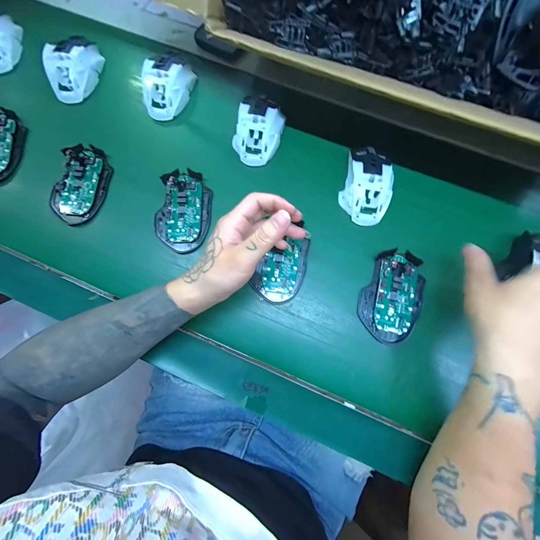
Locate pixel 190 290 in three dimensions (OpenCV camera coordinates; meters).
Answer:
(-0.078, 0.020, 0.242)

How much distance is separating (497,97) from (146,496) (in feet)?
1.854

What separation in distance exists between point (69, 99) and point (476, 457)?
0.681 m

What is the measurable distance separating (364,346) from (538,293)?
6.90 inches

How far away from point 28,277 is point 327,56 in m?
0.523

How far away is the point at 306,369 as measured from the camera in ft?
1.063

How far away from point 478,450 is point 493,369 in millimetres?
72

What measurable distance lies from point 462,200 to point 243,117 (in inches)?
13.73

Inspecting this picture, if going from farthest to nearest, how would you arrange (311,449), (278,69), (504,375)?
(278,69) → (311,449) → (504,375)

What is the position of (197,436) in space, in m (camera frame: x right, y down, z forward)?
(-0.114, 0.265, 0.391)

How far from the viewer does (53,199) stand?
34.9 centimetres

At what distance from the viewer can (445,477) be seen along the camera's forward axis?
0.233 meters

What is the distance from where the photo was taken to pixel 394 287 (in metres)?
0.313

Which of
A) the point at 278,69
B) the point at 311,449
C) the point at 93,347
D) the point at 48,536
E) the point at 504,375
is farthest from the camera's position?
the point at 278,69

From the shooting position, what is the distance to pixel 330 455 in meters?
0.387

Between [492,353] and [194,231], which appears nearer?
[492,353]

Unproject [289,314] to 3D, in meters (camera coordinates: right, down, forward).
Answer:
(0.025, 0.057, 0.318)

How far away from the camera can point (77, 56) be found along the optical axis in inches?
14.82

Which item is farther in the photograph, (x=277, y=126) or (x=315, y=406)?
(x=277, y=126)

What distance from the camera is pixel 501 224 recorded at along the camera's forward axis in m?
0.352

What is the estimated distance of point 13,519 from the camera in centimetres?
16.9

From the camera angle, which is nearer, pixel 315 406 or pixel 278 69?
pixel 315 406

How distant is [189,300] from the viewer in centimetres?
24.5
